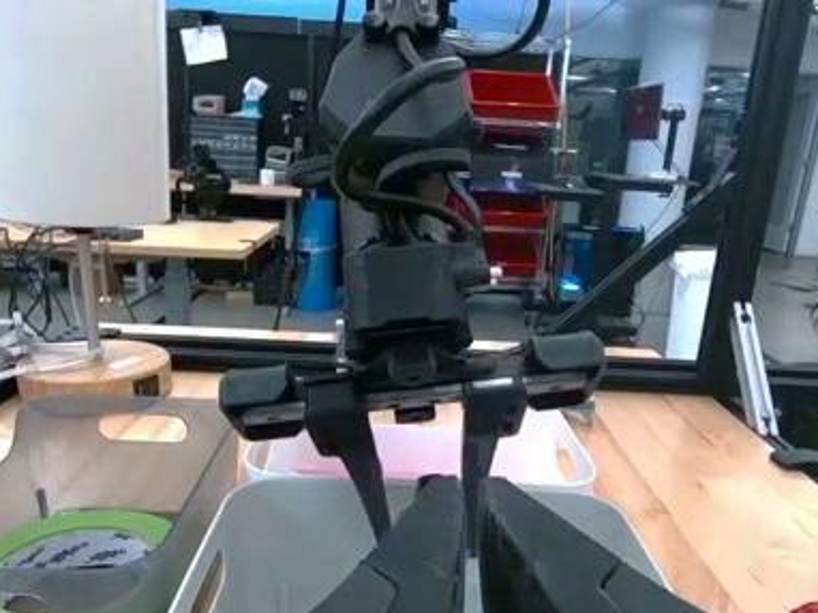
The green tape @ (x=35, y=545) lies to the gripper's left.
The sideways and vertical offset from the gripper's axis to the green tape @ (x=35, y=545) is 21.8 cm to the left and 15.3 cm down.
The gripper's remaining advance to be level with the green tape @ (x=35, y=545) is 23.2 cm.
